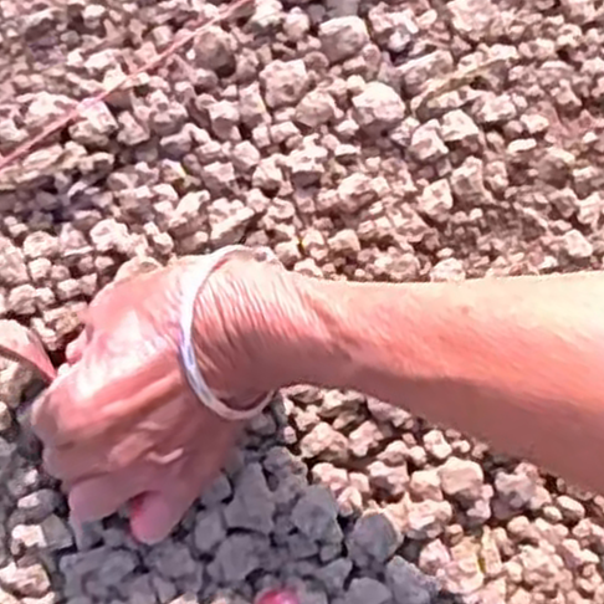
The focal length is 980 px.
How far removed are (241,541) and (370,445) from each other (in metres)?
0.070

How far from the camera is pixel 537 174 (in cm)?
45.3

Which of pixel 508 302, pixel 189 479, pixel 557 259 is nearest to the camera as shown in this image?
pixel 508 302

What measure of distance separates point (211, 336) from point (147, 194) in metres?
0.113

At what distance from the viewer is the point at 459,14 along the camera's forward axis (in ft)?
1.542

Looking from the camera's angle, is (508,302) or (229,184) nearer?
(508,302)

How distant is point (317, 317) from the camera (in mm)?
345

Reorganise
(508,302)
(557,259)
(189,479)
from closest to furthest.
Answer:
(508,302) < (189,479) < (557,259)

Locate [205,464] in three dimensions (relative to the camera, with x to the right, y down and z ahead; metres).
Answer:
(-0.039, 0.066, 0.405)

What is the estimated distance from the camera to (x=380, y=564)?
0.427 m

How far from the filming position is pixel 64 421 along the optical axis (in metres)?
0.369

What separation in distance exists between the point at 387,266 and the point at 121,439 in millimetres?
142

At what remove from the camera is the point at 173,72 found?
46.5 centimetres

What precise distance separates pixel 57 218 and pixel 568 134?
0.790 feet

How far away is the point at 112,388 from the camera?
371 millimetres

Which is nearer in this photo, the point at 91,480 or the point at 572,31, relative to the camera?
the point at 91,480

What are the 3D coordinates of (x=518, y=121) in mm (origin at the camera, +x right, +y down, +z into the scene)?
(102, -85, 456)

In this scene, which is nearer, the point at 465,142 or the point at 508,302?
the point at 508,302

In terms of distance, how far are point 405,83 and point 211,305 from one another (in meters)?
0.164

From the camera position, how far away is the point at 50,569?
0.434m

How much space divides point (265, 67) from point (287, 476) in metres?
0.190

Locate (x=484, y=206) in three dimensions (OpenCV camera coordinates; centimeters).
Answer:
(8.4, -4.4, 45.2)

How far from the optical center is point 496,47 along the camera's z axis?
466mm
